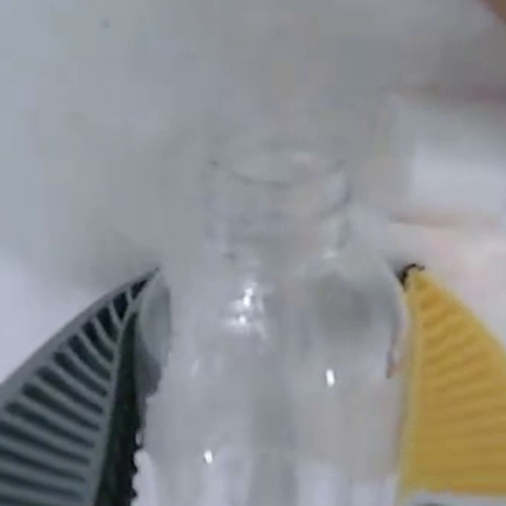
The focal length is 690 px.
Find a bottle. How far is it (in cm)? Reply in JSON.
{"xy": [272, 324], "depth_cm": 13.2}
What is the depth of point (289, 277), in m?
0.14
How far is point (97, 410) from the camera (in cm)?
11.0
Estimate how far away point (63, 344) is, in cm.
12.2
